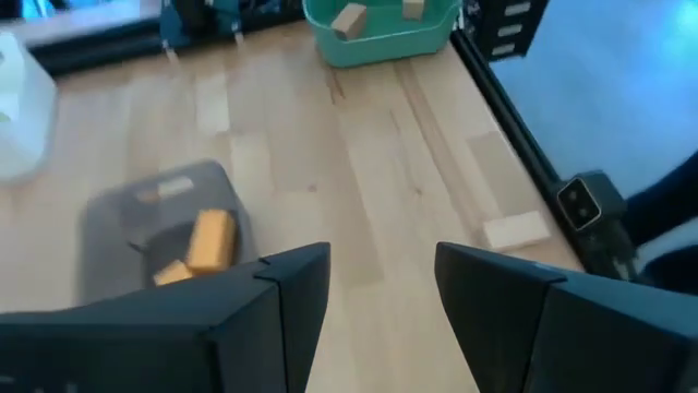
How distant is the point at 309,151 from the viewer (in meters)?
0.445

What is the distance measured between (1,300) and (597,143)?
5.782 feet

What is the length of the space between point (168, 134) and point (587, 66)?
1.861m

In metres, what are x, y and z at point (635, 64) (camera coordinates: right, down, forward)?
(1.312, -0.624, 1.618)

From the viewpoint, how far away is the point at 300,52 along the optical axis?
0.535m

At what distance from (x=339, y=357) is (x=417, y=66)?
39.3cm

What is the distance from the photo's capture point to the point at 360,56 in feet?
1.594

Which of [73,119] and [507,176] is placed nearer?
[507,176]

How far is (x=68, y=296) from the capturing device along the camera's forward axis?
38.0cm

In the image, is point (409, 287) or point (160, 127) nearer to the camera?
point (409, 287)

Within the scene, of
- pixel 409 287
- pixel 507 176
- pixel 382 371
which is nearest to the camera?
pixel 382 371

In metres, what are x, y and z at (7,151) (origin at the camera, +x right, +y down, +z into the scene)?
(-0.421, -0.059, 0.426)

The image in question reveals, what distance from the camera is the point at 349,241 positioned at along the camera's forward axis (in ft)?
1.251

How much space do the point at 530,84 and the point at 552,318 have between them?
182.0cm

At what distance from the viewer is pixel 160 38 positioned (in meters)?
0.551

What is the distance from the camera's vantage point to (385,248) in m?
0.374

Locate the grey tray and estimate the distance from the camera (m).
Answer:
(115,218), 0.354 m

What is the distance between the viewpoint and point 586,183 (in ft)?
1.089
